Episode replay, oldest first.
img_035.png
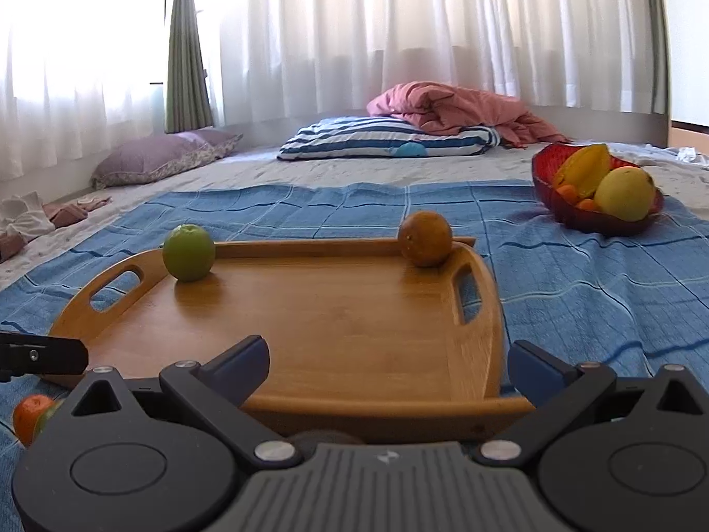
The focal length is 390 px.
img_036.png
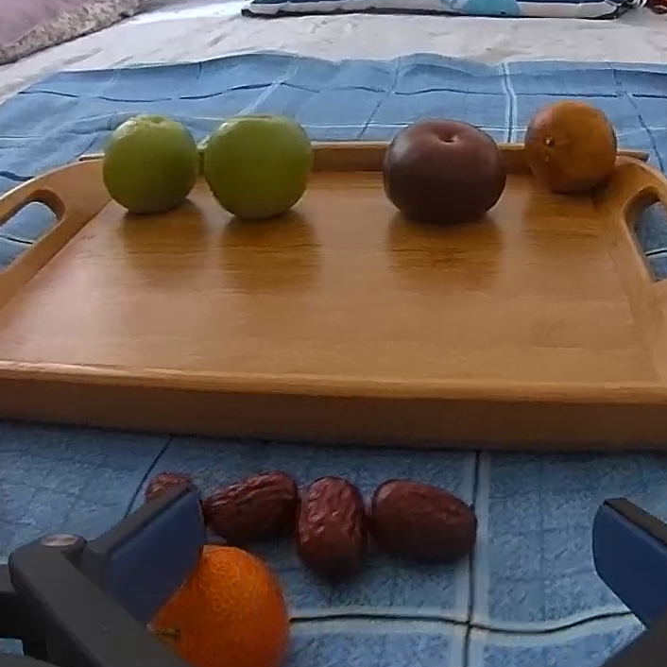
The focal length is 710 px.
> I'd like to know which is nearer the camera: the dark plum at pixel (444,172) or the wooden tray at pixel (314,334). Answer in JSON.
{"estimate": "wooden tray"}
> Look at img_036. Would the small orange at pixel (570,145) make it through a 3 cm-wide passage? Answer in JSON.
{"estimate": false}
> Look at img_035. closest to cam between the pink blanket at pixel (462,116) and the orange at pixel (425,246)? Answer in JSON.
{"estimate": "orange"}
